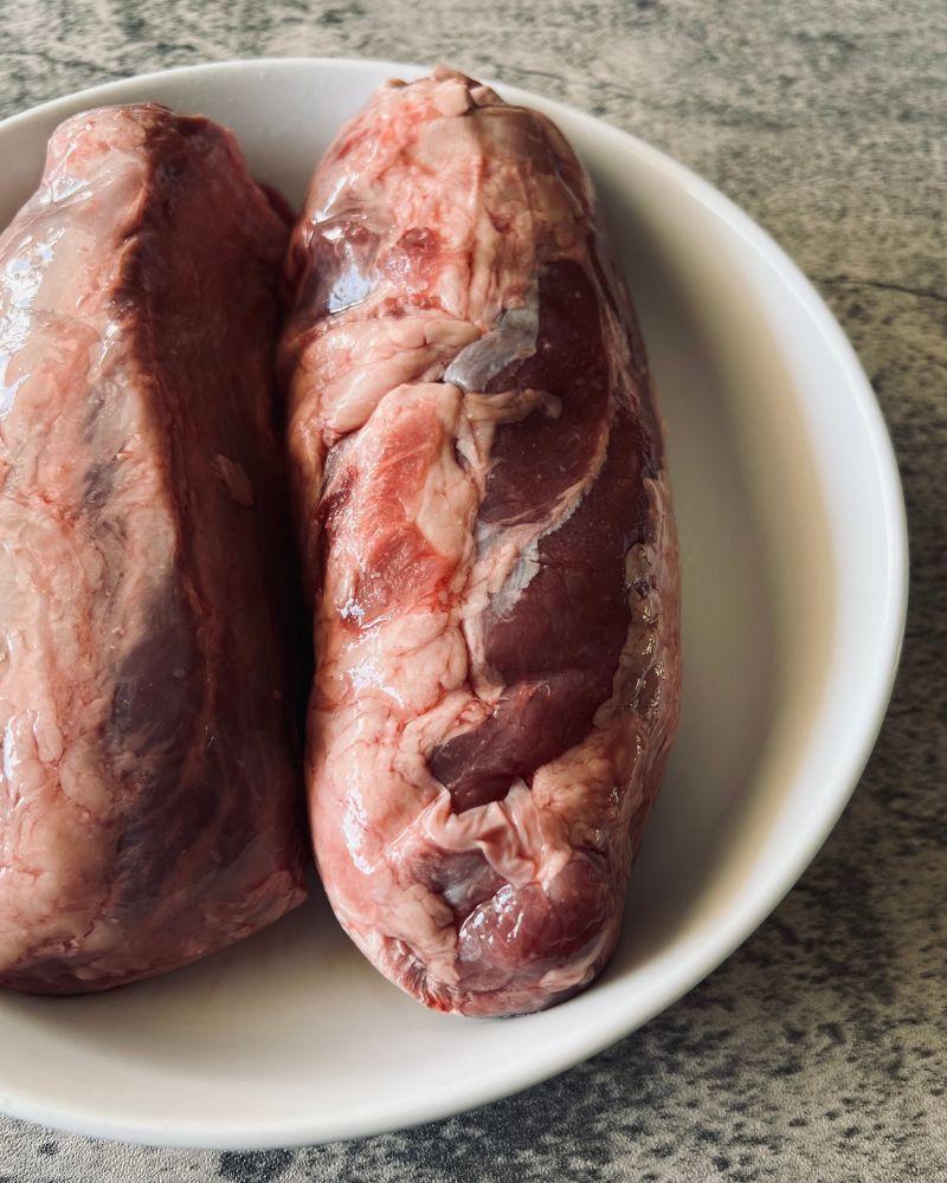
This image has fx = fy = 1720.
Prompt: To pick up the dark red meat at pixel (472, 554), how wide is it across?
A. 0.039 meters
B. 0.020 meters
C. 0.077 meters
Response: C

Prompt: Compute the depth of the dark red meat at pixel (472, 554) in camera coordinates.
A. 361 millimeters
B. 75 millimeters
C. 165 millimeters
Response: A

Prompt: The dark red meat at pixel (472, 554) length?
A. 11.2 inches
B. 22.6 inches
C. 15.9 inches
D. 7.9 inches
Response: D

